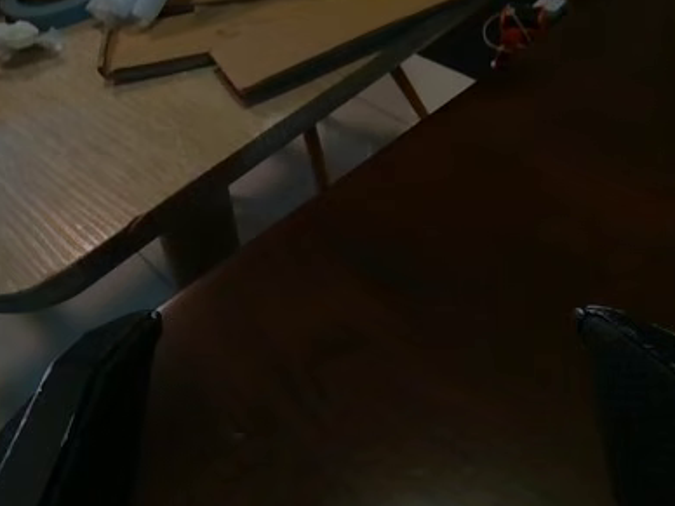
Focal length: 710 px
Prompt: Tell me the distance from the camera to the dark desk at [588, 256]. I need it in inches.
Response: 8.1

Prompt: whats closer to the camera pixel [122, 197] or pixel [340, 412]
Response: pixel [340, 412]

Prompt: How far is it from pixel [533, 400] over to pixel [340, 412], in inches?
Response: 1.9

